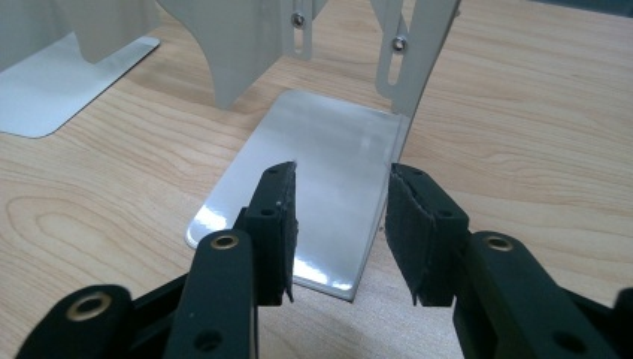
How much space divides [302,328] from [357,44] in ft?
0.820

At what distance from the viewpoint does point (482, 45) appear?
0.301 metres

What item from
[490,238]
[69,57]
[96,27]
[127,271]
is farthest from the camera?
[69,57]

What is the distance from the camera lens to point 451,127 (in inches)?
8.55

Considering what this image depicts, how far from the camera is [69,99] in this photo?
22.4 cm

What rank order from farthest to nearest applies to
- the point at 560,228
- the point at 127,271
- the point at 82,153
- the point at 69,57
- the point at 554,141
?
the point at 69,57 > the point at 554,141 > the point at 82,153 > the point at 560,228 > the point at 127,271

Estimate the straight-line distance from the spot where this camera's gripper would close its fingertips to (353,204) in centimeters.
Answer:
6.0

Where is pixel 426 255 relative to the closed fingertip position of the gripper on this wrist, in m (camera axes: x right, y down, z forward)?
(0.017, 0.011, -0.037)

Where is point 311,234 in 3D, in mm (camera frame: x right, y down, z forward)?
(-2, 27, 158)

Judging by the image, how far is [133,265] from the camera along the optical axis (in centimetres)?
14.4

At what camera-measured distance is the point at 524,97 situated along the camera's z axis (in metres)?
0.244

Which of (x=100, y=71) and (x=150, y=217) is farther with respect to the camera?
(x=100, y=71)

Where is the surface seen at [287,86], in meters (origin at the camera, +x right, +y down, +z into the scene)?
(-0.021, -0.070, 0.244)

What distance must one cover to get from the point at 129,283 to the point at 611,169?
0.270 metres

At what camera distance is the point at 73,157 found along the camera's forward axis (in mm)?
187

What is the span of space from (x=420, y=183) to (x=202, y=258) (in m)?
0.058

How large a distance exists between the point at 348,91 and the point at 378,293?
0.153m

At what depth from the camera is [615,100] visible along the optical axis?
24.6 cm

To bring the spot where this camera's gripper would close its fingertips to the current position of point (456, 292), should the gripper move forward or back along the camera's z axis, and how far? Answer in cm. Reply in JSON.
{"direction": "back", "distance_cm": 3.8}

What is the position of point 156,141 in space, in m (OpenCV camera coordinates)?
(-0.098, -0.023, 0.199)

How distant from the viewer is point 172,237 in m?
0.154

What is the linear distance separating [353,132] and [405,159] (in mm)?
38

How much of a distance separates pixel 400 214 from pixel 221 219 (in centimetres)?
10.0

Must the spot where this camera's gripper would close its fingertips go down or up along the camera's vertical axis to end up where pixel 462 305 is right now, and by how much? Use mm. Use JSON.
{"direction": "down", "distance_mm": 21}

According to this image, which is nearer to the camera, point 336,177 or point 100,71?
point 336,177

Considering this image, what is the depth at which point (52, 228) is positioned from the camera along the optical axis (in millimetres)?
155

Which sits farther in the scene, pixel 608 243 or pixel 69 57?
pixel 69 57
